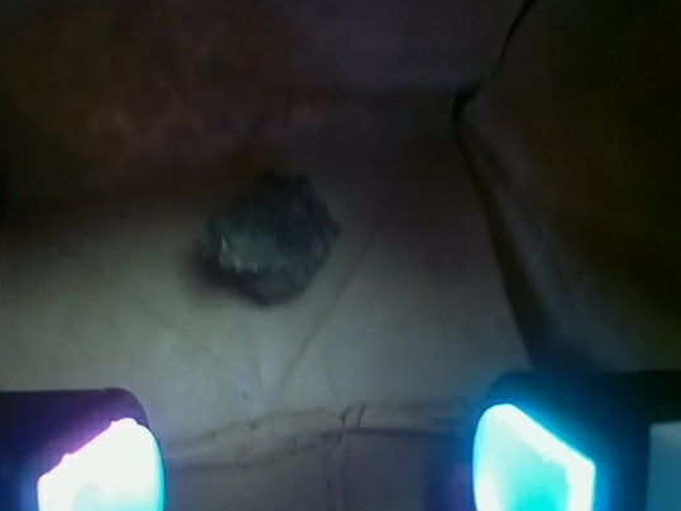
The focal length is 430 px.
Input: From this vantage point, how far off is the paper bag near 419,339, in inches?
Output: 5 in
Input: The point at 668,155 vs the point at 292,108: is the first one nearer the camera?
Output: yes
Input: From where the camera stands, is the point at 313,164 or the rock near 269,233 closer?
Output: the rock near 269,233
Input: How far is the point at 585,309 from me, looking through this camera, in inches?
Output: 5 in
Input: Need depth of the point at 335,461 from the camera. In inches, please.
Output: 5 in
Input: distance from camera to the point at 216,397, in inches?
Output: 5 in
Input: Estimate how far from the lens the point at 160,270 is. In inches, please.
Output: 5 in
